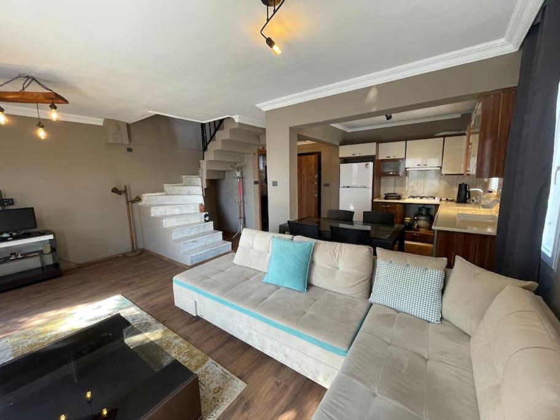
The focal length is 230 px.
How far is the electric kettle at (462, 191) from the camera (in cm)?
427.3
